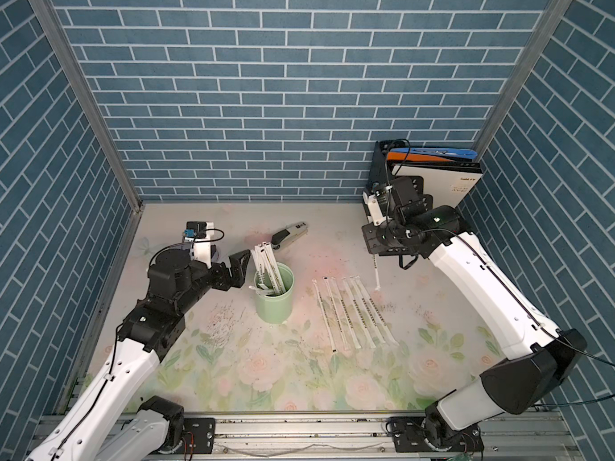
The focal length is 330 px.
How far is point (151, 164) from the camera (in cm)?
114.5
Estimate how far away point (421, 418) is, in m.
0.774
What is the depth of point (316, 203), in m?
1.267
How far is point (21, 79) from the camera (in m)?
0.721
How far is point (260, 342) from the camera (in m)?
0.902
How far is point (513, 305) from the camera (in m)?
0.452
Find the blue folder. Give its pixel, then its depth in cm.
(453, 154), 97.1 cm
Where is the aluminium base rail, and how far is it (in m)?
(504, 434), 0.773 m
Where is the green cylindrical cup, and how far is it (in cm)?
(276, 308), 87.4 cm
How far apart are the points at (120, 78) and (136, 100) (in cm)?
7.1
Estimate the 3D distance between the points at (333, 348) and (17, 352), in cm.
73.2
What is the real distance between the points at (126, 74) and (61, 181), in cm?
34.0
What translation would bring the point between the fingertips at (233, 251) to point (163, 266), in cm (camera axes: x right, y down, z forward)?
-8.3, 1.2, -20.6
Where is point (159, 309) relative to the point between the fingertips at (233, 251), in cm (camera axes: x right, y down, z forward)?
-10.0, 9.0, -18.0
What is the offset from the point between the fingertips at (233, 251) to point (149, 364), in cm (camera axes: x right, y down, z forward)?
-9.1, 15.6, -24.6
